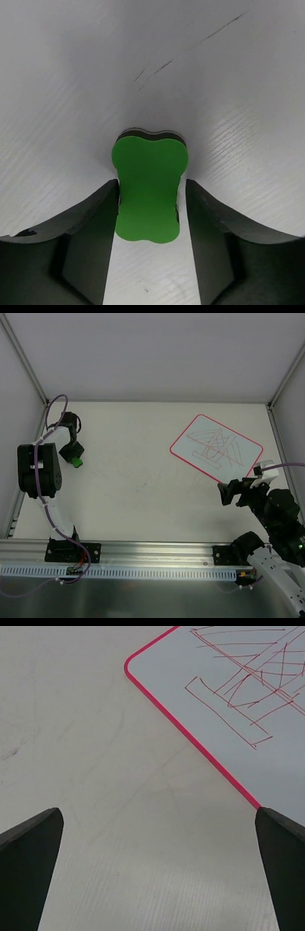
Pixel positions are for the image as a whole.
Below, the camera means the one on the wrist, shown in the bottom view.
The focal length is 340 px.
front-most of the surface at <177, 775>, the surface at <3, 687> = surface at <177, 775>
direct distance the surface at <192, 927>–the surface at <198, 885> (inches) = 1.6
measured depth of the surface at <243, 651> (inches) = 18.7
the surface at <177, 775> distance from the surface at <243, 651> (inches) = 8.4
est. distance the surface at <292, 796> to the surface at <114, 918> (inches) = 9.3
